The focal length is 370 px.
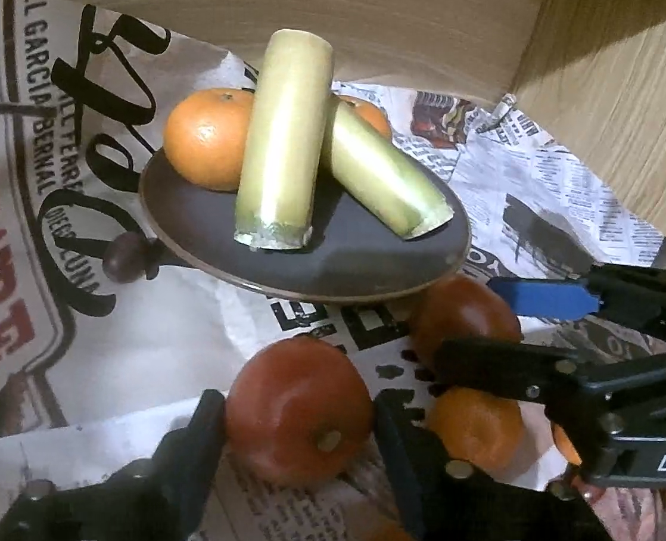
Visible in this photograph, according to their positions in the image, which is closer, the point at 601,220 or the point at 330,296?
the point at 330,296

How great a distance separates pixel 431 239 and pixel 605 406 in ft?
0.469

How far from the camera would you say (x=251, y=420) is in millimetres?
93

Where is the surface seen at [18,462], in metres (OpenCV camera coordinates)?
(-0.114, 0.067, 0.081)

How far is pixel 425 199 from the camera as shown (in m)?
0.185

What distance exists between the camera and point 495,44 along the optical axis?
14.01 inches

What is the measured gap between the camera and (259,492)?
0.105 meters

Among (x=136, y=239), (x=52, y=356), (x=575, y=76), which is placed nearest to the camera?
(x=52, y=356)

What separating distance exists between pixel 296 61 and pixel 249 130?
4.1 centimetres

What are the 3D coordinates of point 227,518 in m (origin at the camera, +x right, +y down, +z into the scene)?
(-0.033, 0.080, 0.095)

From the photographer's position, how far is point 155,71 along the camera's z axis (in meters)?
0.196

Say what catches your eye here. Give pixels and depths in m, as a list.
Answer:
- orange (207, 139): 0.172 m
- dark plate (361, 273): 0.178 m
- red fruit (302, 434): 0.092 m

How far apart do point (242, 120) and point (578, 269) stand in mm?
277

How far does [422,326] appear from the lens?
146 mm

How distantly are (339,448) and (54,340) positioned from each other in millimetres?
127

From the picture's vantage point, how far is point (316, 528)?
0.099 meters

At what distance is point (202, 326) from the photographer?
148mm

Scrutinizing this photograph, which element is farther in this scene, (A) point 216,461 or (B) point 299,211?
(B) point 299,211
